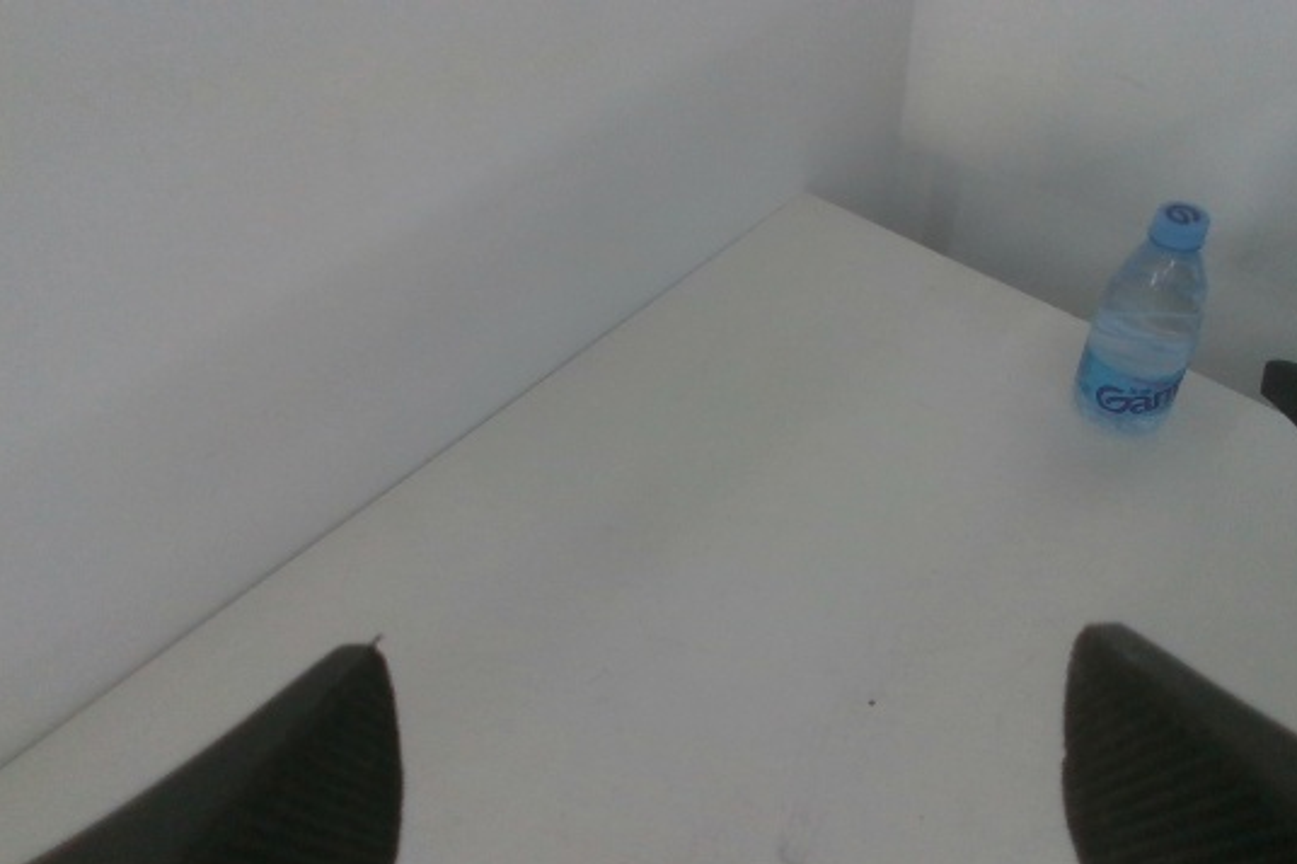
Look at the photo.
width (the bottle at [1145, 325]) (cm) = 6
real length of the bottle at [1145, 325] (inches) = 6
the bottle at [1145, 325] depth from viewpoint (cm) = 67
